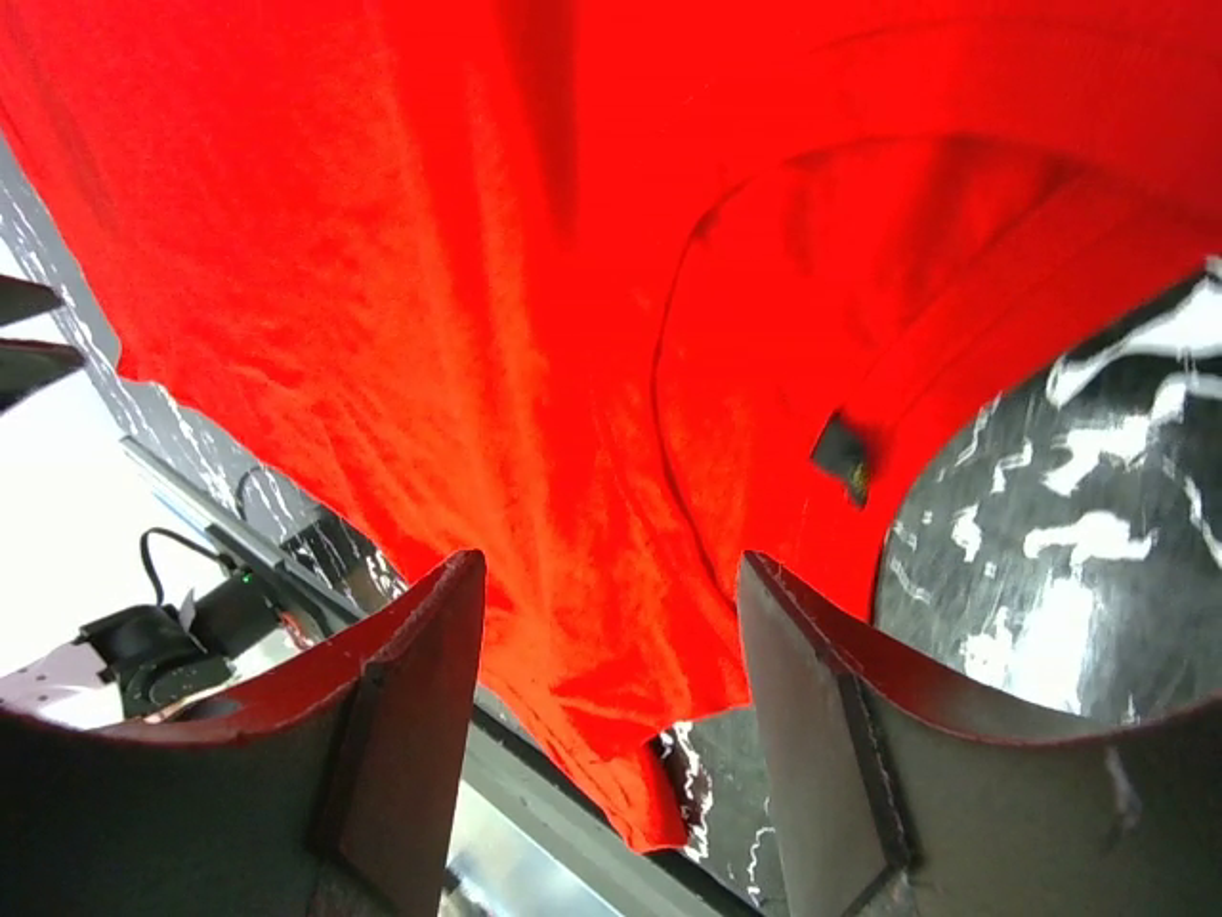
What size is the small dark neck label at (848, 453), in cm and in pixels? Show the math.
Physical span ~ 1.6 cm
Edge pixels: (823, 428), (871, 476)
Span in the image = sqrt((871 - 823)**2 + (476 - 428)**2) = 68 px
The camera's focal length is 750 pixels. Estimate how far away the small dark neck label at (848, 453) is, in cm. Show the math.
Depth = focal length * physical span / span in the image = 750 * 1.6 / 68 = 17.6 cm
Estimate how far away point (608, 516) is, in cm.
25.1
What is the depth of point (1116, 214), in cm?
11.5
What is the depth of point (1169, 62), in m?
0.102
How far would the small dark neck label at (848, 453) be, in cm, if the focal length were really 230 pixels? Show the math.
Depth = focal length * physical span / span in the image = 230 * 1.6 / 68 = 5.4 cm
